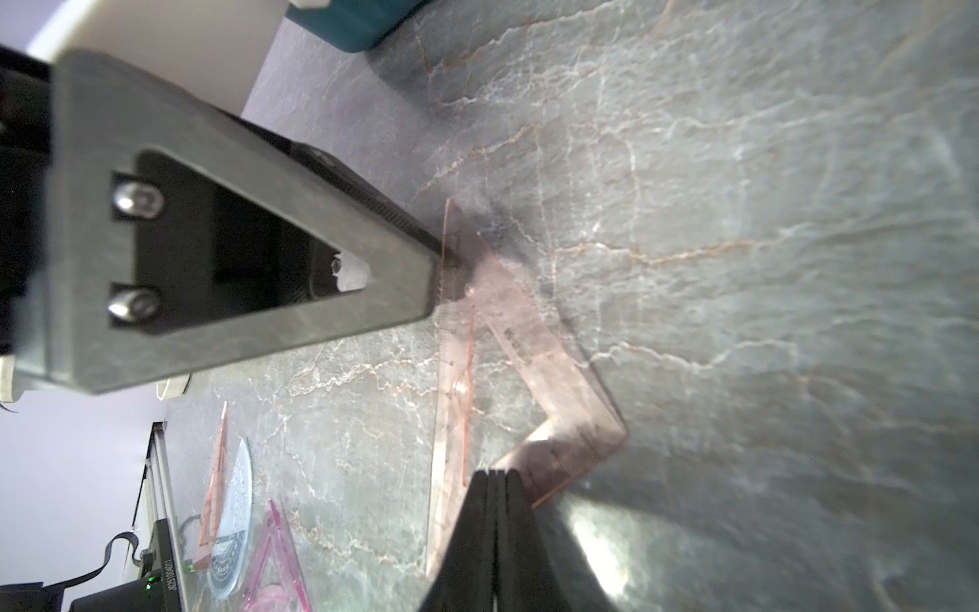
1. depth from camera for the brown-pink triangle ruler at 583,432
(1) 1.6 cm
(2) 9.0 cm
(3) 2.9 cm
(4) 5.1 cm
(2) 9.0 cm
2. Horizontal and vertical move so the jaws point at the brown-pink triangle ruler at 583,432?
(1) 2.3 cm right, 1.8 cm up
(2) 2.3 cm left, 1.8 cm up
(1) 2.3 cm right, 1.8 cm up
